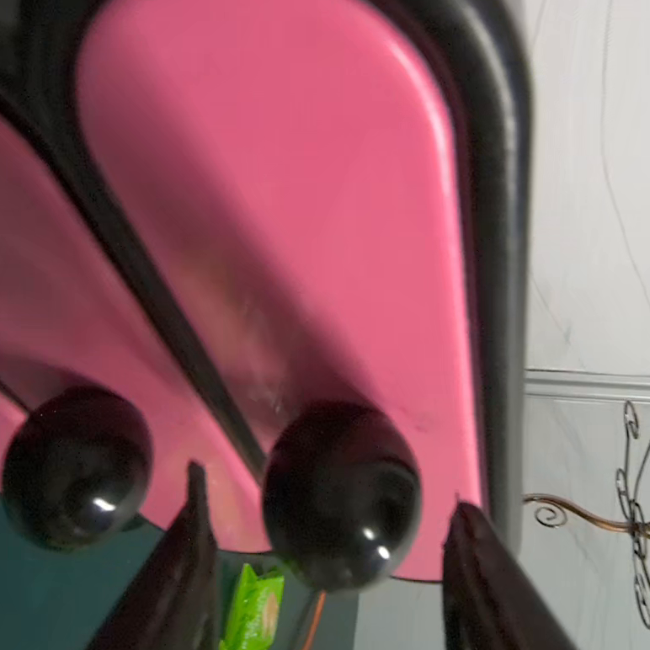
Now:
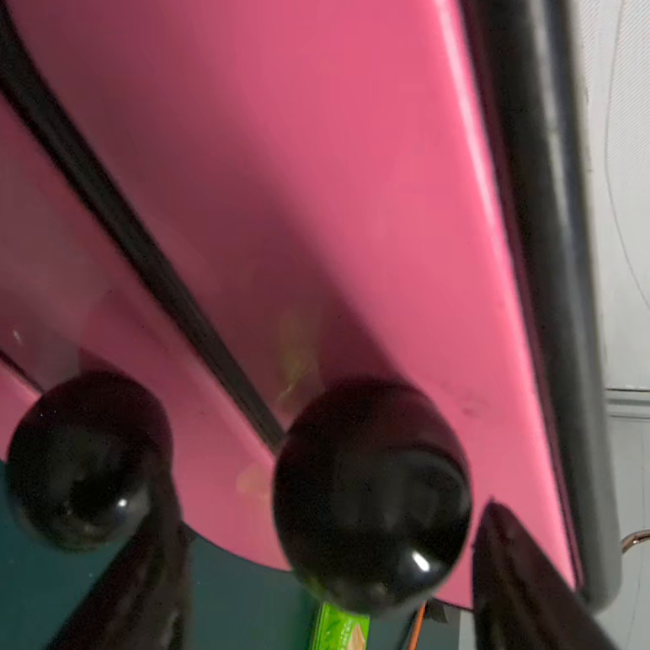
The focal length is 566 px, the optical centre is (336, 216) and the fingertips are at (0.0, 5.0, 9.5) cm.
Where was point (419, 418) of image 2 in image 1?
[384, 436]
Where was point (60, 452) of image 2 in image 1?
[56, 463]
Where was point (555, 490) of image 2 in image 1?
[479, 485]
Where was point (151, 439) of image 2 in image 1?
[138, 448]
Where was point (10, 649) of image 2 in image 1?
out of view
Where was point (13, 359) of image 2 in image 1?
out of view
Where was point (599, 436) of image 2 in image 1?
[517, 444]
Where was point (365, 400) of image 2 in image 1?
[340, 423]
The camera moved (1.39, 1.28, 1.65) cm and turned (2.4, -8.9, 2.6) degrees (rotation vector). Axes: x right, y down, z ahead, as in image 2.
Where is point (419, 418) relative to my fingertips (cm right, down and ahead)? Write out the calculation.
Match in image 1: (384, 436)
Lens distortion: small
Without the rotation = (384, 436) rotated by (-2.4, 8.9, -2.6) degrees = (487, 466)
Disparity in x = 487 - 419 = 68 px
Pixels from centre = 487 - 336 = 151 px
Depth = (focal length * move right - pixels from centre * move ahead) / disparity = (566 * 1.39 - 151 * 1.65) / 68 = (786.74 - 249.15) / 68 = 537.59 / 68 = 7.9 cm
Right of the camera = (x - centre x) * depth / focal length = (419 - 336) * 7.9 / 566 = 1.2 cm
Down from the camera = (y - centre y) * depth / focal length = (418 - 216) * 7.9 / 566 = 2.8 cm
From the fingertips = (right, down, depth) - fingertips = (1.2, 2.8, 7.9) - (0.0, 5.0, 9.5) = (1.2, -2.2, -1.6) cm
Is that point where the fingertips would close? no
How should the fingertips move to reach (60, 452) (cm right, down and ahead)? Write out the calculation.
Match in image 1: (56, 463)
Lens distortion: small
Without the rotation = (56, 463) rotated by (-2.4, 8.9, -2.6) degrees = (165, 486)
Disparity in x = 165 - 60 = 105 px
Pixels from centre = 165 - 336 = -171 px
Depth = (focal length * move right - pixels from centre * move ahead) / disparity = (566 * 1.39 - (-171) * 1.65) / 105 = (786.74 - (-282.15)) / 105 = 1068.89 / 105 = 10.2 cm
Right of the camera ~ -5.0 cm
Down from the camera ~ 4.0 cm
From the fingertips = (right, down, depth) - fingertips = (-5.0, 4.0, 10.2) - (0.0, 5.0, 9.5) = (-5.0, -1.0, 0.7) cm
Is that point where the fingertips would close? maybe
